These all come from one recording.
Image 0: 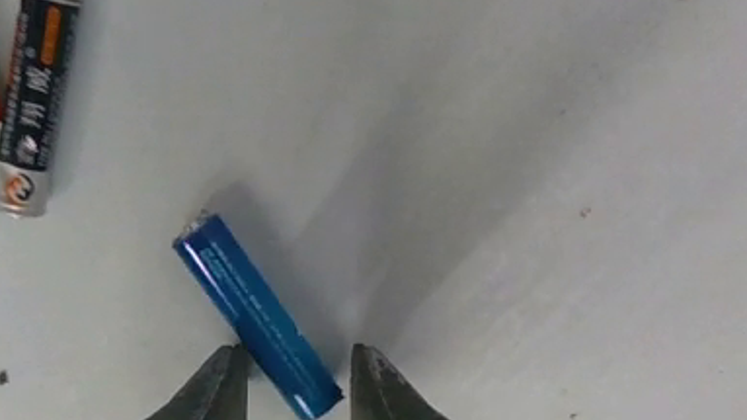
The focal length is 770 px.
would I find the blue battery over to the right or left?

Left.

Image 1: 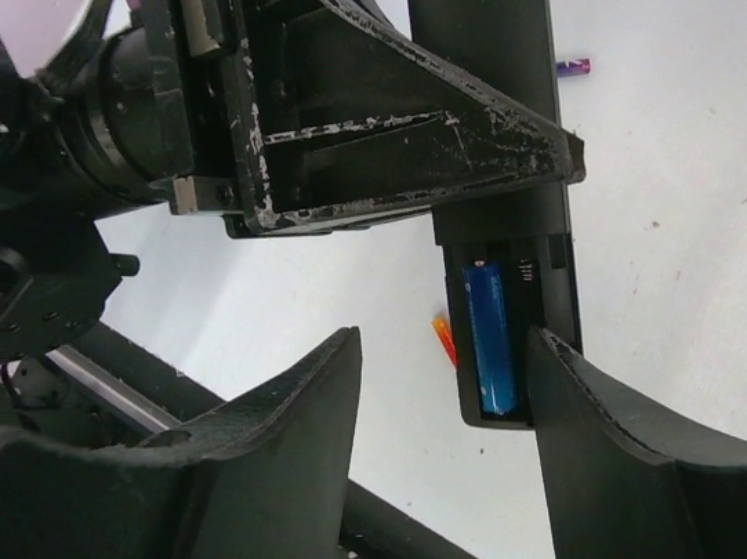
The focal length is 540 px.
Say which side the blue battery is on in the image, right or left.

Right.

